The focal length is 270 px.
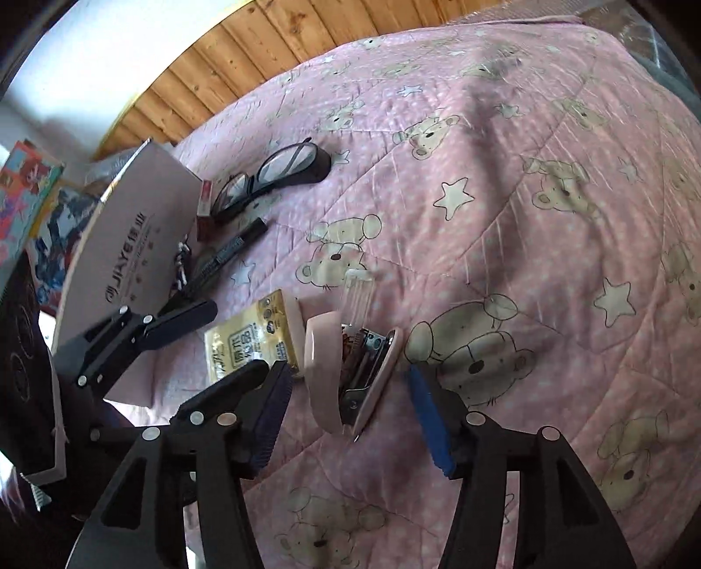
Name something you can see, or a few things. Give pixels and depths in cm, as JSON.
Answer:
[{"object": "pink stapler", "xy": [346, 372], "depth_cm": 14.0}]

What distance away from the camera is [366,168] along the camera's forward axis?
203 mm

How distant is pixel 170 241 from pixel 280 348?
0.772ft

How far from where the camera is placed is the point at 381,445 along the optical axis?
11.9 cm

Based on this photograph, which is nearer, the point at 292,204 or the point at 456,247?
the point at 456,247

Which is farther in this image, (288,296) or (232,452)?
(288,296)

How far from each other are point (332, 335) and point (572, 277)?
13.4cm

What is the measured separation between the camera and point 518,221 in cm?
13.3

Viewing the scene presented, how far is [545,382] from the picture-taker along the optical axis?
10.2 cm

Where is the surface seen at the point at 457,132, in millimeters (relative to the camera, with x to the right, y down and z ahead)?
(79, -121, 161)

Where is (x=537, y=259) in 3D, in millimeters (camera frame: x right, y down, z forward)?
(103, -20, 122)

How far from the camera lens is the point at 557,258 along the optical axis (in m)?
0.117

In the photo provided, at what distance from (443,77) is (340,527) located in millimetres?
408

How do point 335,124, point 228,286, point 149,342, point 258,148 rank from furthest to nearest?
1. point 258,148
2. point 335,124
3. point 228,286
4. point 149,342

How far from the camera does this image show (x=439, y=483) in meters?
0.103

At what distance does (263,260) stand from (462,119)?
0.198 metres

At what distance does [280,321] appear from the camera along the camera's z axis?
0.493 ft

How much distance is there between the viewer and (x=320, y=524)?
0.352 feet
